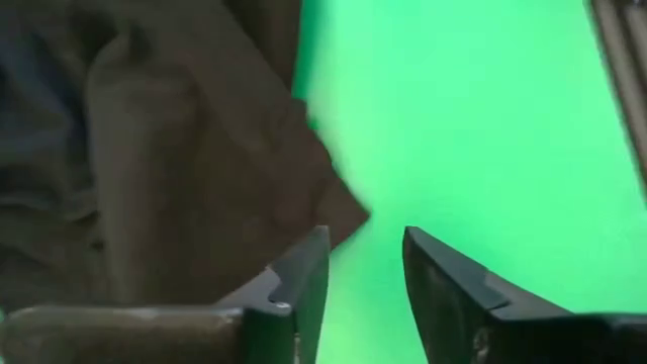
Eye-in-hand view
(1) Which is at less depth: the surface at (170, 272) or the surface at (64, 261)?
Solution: The surface at (170, 272).
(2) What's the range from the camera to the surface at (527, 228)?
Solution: 6.5 inches.
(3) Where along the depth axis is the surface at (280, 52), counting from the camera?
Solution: 7.1 inches.
